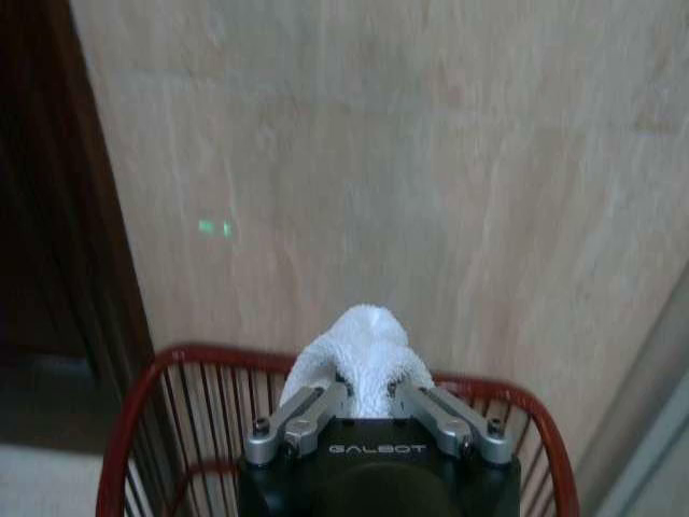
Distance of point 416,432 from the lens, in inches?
Its depth is about 5.7 in.
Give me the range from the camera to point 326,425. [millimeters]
Estimated at 147 mm.
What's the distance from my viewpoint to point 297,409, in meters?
Point 297,409 sits about 0.150 m away.
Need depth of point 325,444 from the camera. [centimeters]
It's about 13.7 cm away.
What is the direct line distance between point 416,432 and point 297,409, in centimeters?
Looks like 5.0 cm.
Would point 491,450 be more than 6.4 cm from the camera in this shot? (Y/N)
Y
